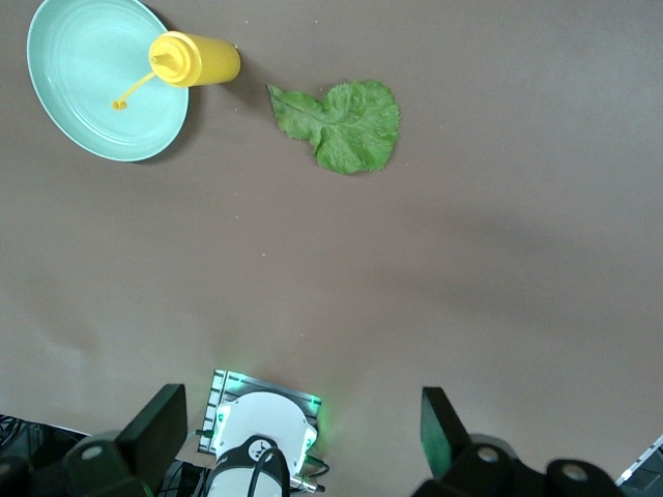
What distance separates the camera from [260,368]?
0.688 m

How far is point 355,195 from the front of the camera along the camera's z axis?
544mm

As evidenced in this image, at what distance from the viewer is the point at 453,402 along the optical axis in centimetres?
68.2

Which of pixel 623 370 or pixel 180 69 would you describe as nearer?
pixel 180 69

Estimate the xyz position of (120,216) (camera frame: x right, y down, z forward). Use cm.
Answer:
(-31.5, -4.9, 58.9)

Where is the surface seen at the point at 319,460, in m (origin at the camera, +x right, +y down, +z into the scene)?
(-0.028, 0.404, 0.767)

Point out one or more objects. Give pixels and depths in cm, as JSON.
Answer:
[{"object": "mustard bottle", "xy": [196, 59], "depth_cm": 36.4}]

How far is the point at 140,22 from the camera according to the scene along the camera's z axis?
46.9cm

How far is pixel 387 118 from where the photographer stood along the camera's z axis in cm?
49.6

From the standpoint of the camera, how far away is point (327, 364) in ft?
2.204

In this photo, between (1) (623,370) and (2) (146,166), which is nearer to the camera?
(2) (146,166)

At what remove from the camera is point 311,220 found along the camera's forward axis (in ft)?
1.852

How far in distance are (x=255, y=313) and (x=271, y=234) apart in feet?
0.466

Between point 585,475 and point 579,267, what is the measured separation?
0.549 meters

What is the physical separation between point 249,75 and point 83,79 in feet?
0.703

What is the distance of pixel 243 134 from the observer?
0.523m

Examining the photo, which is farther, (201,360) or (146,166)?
(201,360)

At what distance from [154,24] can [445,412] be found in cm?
52.2
